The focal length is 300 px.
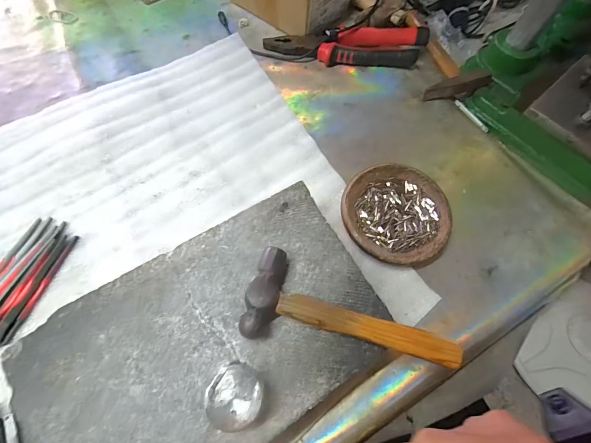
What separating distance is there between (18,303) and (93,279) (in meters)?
0.058

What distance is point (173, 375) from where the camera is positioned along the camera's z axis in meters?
0.204

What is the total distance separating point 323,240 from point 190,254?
0.107 m

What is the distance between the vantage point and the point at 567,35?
18.61 inches

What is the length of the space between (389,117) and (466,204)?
0.145 m

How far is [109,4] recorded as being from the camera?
0.472 metres

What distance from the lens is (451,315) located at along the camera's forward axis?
0.285m

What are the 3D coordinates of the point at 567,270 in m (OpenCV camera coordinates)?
(0.286, 0.051, 0.318)

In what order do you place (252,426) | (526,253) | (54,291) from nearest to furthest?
(252,426), (54,291), (526,253)

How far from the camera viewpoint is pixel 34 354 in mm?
204

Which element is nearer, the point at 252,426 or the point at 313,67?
the point at 252,426

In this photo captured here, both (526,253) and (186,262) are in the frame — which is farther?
(526,253)

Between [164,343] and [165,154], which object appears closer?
[164,343]

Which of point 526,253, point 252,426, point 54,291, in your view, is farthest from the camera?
point 526,253

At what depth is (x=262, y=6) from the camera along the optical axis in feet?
1.522

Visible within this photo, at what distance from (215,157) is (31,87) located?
0.858 feet

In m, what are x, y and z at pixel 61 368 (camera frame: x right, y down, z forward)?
(-0.156, 0.098, 0.202)

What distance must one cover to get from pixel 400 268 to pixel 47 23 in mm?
590

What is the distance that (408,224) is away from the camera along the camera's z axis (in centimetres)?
31.7

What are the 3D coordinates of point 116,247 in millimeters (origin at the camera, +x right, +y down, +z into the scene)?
(-175, 26, 297)

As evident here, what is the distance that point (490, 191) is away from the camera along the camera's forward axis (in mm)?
344

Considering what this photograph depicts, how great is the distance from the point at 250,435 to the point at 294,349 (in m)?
0.058

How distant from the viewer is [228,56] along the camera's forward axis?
0.418m
